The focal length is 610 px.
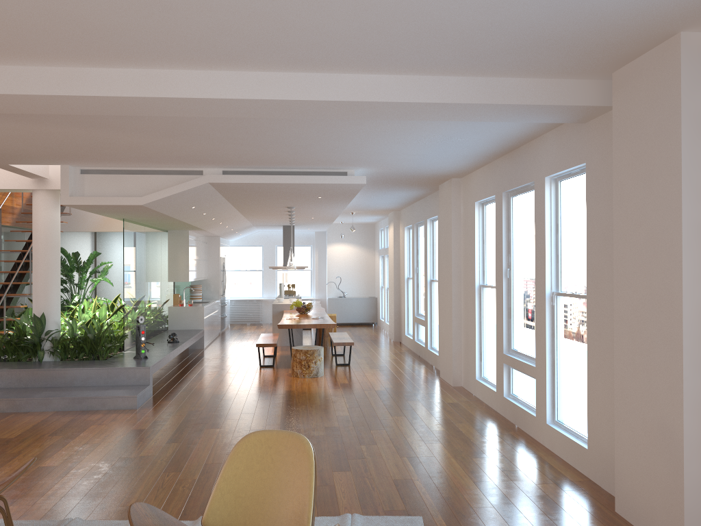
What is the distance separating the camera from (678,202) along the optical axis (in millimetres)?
3218

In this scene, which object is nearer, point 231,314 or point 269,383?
point 269,383

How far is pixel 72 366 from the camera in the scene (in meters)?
7.34

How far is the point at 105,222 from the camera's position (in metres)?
12.0

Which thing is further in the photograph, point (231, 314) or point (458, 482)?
point (231, 314)

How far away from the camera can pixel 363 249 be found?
1648 centimetres

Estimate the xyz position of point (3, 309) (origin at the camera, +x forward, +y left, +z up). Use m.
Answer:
(8.79, 5.02, -0.67)

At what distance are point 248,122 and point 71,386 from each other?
434 centimetres

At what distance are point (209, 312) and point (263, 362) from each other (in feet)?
9.57

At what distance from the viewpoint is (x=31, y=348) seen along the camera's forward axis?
25.6 ft

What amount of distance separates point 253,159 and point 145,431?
293 cm

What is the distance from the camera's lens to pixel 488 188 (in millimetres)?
6789

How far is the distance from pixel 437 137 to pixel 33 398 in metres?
5.10

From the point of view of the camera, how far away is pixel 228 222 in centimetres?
1162

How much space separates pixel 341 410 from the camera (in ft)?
21.7

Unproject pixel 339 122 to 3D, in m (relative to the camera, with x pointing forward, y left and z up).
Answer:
(4.81, 0.09, 1.11)

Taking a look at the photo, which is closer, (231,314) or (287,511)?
(287,511)

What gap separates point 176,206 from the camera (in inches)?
304

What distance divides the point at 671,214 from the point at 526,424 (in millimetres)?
3011

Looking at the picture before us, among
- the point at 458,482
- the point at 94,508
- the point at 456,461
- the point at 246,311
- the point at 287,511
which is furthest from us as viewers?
the point at 246,311

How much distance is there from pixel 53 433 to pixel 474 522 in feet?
13.5

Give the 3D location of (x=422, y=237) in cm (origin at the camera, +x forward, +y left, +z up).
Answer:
(1074, -127, 45)

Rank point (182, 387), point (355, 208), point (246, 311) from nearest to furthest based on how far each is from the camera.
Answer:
1. point (182, 387)
2. point (355, 208)
3. point (246, 311)
